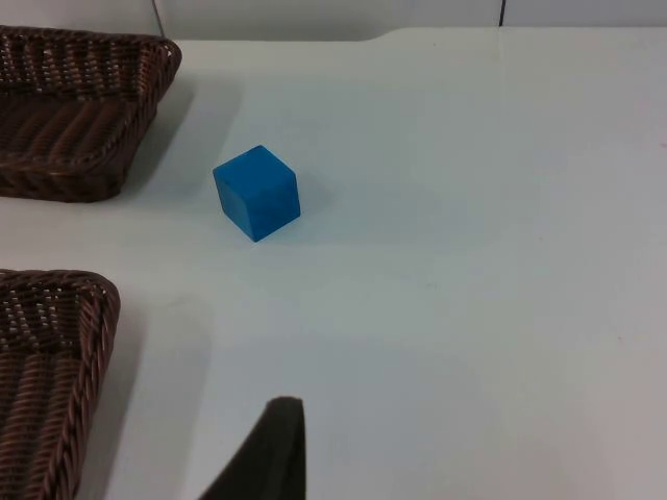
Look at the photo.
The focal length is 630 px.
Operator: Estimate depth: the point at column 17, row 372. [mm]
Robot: approximately 445 mm
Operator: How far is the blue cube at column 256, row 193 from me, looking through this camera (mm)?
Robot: approximately 495 mm
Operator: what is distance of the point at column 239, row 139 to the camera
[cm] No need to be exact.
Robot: approximately 62 cm
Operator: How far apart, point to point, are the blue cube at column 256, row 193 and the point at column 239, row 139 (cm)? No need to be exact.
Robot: approximately 14 cm
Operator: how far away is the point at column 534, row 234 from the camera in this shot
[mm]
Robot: approximately 514 mm
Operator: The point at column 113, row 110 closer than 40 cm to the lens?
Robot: no
